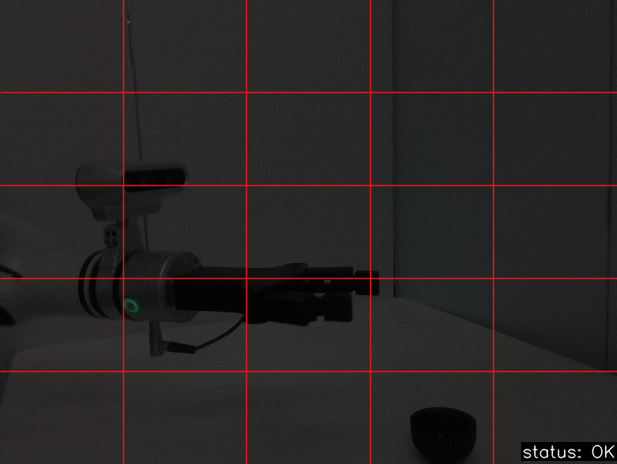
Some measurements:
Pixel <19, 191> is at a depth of 745 mm.
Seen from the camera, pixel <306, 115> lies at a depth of 886 mm.
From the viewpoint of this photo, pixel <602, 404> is 553 mm away.
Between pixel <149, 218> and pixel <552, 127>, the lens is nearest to pixel <552, 127>.
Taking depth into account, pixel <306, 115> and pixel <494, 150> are 283 mm apart.
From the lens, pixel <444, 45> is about 832 mm away.
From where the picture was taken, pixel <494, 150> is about 771 mm away.
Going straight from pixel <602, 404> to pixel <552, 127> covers 314 mm.
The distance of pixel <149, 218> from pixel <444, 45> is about 482 mm.
